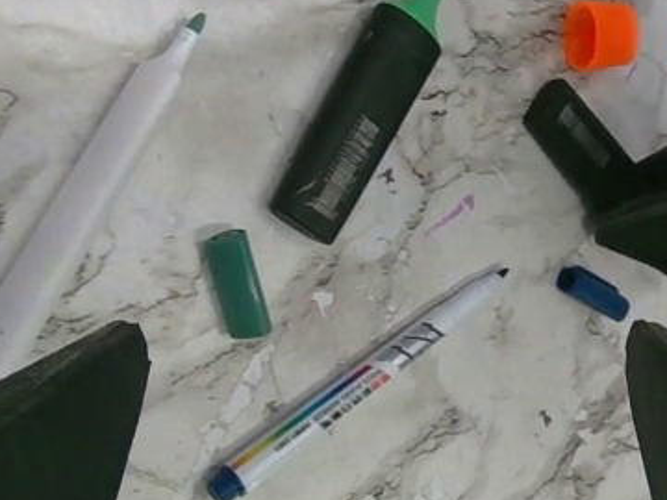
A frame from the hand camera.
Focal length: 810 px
Does the orange cap near (603, 23) span more than 2 cm in width? Write 1 for yes and 0 for no.
Answer: 1
With the wrist camera held in place, toward which side should the orange cap near (603, 23) be moved to centre it horizontally in the image?
Answer: left
